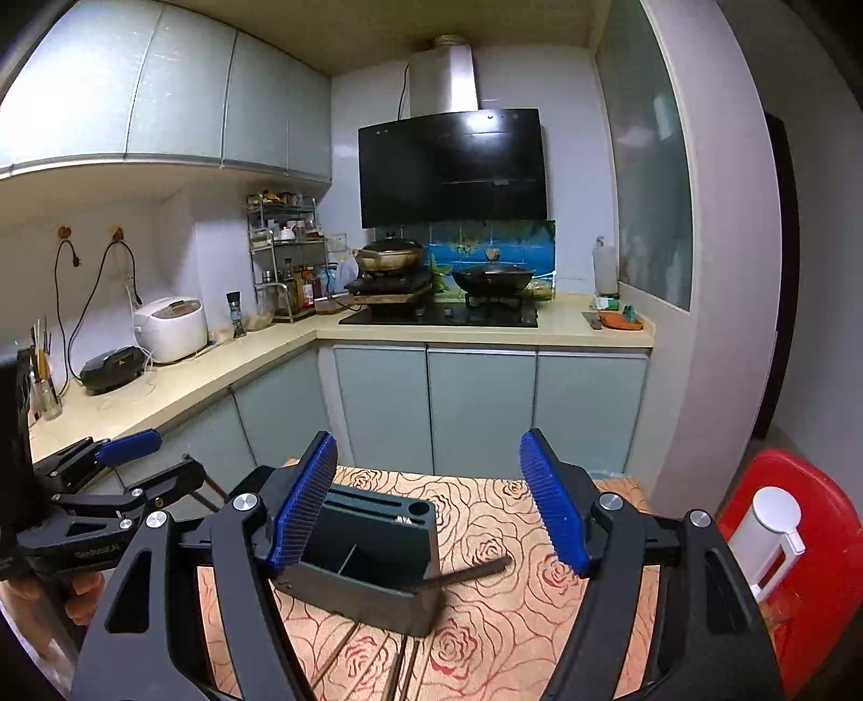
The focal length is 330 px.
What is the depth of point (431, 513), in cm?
26.4
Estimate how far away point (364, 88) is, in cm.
133.7
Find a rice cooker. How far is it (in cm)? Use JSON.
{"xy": [172, 324], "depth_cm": 85.6}
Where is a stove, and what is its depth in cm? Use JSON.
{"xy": [511, 313], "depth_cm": 124.0}
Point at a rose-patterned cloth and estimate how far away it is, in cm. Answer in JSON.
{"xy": [490, 629], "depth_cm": 26.9}
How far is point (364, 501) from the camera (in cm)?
28.1
